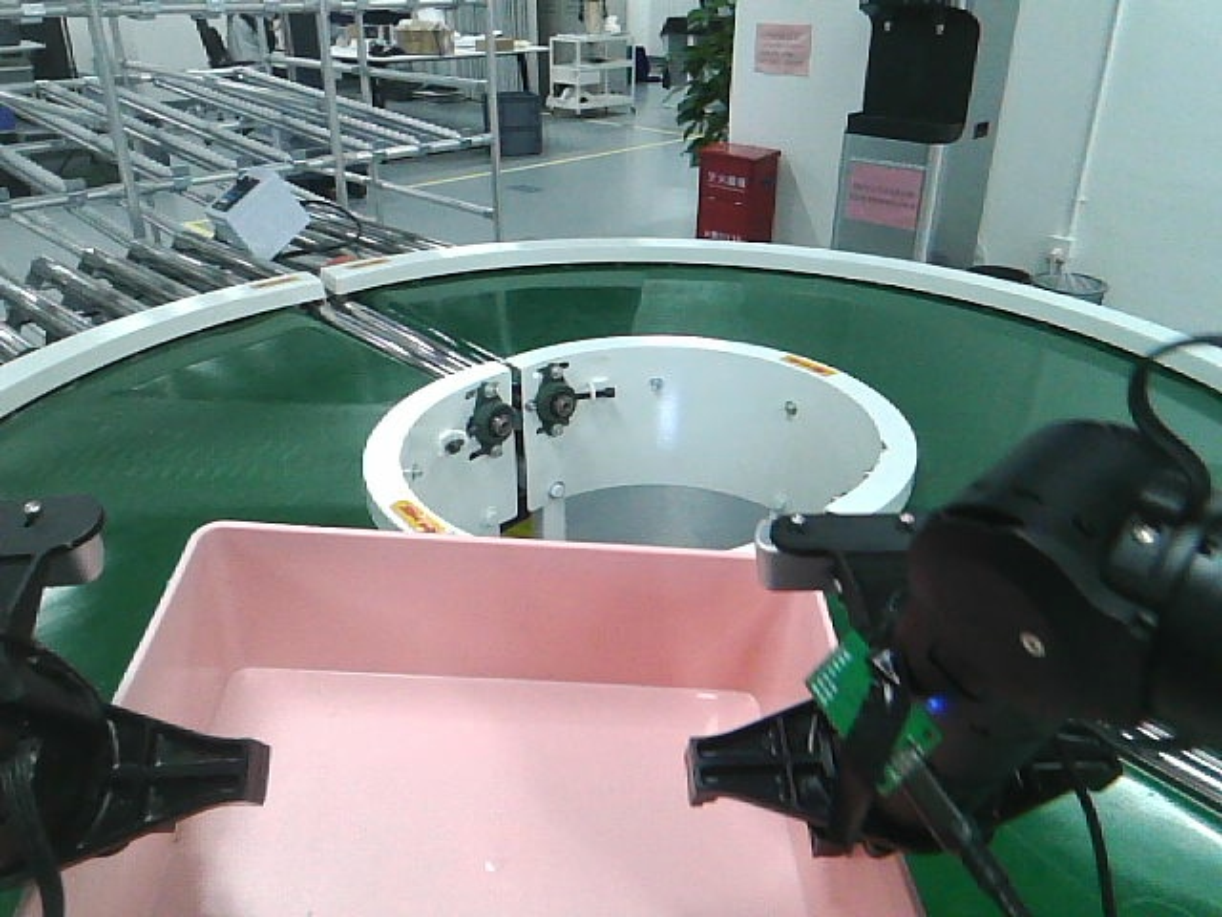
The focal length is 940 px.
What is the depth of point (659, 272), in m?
1.844
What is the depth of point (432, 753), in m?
0.495
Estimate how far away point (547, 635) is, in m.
0.525
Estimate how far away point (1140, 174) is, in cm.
319.2
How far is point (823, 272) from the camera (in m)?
1.747
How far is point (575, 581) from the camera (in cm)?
50.6
